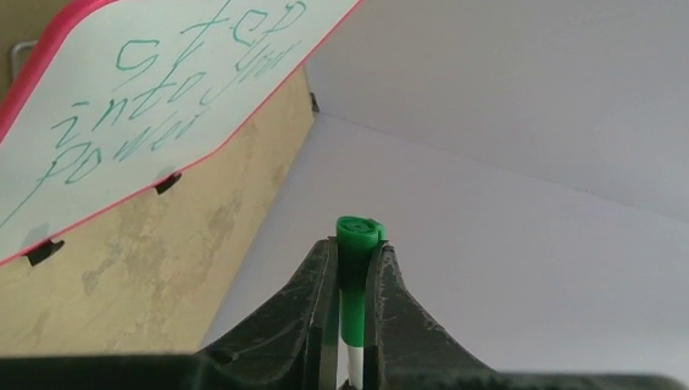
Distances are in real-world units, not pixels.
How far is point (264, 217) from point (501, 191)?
43.8cm

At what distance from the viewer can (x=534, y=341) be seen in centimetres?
84.0

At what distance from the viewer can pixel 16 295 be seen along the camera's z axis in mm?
457

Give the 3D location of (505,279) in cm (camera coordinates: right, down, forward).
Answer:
(27.7, 14.5, 88.7)

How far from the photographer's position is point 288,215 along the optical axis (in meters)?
0.970

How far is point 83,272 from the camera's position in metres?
0.530

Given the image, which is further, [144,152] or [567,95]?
[567,95]

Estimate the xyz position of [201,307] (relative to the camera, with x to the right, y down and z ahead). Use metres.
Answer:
(-0.215, 0.170, 0.822)

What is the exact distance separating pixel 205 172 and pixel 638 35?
22.28 inches

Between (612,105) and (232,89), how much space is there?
21.68 inches

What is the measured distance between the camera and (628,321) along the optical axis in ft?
2.753

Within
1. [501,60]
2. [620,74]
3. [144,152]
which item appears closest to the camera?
[144,152]

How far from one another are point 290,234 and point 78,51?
0.740m

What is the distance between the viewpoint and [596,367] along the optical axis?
0.815m

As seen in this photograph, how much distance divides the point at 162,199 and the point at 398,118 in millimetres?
490

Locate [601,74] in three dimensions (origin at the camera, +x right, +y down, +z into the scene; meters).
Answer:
(0.348, -0.162, 0.675)

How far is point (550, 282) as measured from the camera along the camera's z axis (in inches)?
34.60

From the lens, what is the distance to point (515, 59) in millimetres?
716

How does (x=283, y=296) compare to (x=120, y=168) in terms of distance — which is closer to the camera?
(x=283, y=296)

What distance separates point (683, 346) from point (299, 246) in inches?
25.88

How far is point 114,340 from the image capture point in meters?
0.621

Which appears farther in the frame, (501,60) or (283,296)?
(501,60)

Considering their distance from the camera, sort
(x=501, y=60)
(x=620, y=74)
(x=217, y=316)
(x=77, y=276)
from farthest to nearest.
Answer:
1. (x=217, y=316)
2. (x=501, y=60)
3. (x=620, y=74)
4. (x=77, y=276)
